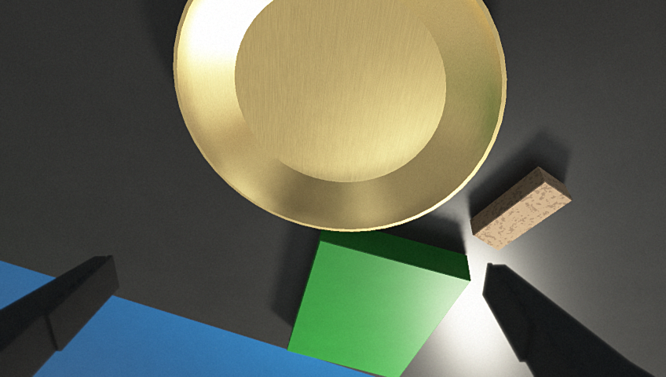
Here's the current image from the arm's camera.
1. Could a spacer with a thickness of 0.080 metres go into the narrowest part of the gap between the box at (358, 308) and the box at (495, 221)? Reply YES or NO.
NO.
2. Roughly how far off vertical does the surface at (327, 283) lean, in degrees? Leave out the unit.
90
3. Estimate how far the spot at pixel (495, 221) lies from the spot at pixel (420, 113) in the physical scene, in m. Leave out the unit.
0.124
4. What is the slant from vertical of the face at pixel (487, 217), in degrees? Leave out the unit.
0
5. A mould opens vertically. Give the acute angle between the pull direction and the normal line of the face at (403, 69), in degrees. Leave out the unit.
0
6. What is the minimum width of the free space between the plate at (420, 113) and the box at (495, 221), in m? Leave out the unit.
0.053
